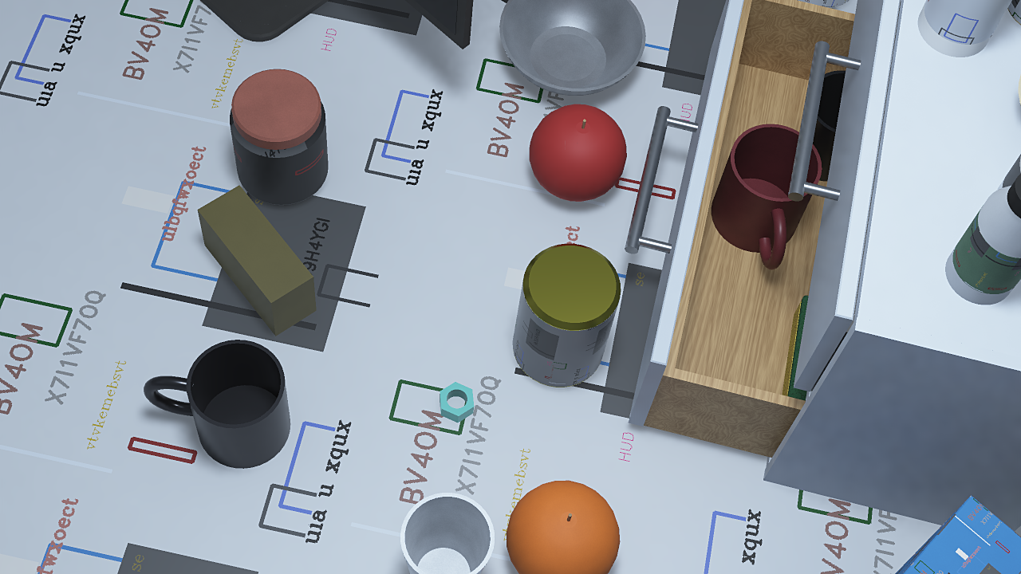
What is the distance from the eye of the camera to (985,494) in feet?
3.672

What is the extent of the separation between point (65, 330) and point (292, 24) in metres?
0.349

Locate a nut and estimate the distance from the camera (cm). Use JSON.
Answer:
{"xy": [458, 392], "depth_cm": 119.9}

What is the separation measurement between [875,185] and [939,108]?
81 millimetres

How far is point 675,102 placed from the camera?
135.7cm

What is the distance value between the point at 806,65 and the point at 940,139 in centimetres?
32.8

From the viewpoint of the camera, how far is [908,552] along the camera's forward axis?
1.172m

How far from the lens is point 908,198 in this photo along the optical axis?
101.1 centimetres

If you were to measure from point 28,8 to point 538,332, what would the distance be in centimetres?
57.2

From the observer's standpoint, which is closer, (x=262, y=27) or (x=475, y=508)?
(x=475, y=508)

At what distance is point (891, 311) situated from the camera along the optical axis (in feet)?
3.179

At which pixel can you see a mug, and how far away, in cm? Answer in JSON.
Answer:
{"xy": [767, 176], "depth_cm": 129.9}

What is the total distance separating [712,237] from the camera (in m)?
1.279

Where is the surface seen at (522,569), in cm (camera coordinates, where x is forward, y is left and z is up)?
(109.5, -0.9, -20.4)

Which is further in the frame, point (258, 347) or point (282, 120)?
point (282, 120)

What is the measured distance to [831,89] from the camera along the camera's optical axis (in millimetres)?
1280

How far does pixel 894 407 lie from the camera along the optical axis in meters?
1.037

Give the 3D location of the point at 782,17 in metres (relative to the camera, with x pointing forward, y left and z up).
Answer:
(1.302, -0.233, 0.231)
